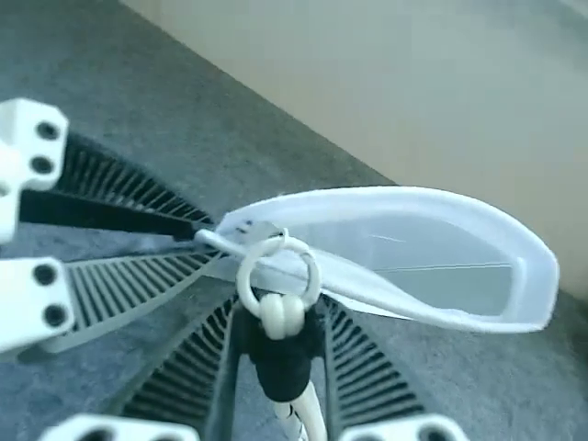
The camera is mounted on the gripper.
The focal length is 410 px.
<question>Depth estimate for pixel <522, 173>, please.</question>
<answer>47.8 cm</answer>
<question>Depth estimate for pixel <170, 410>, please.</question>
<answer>7.9 cm</answer>
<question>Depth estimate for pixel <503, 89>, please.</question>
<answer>43.4 cm</answer>
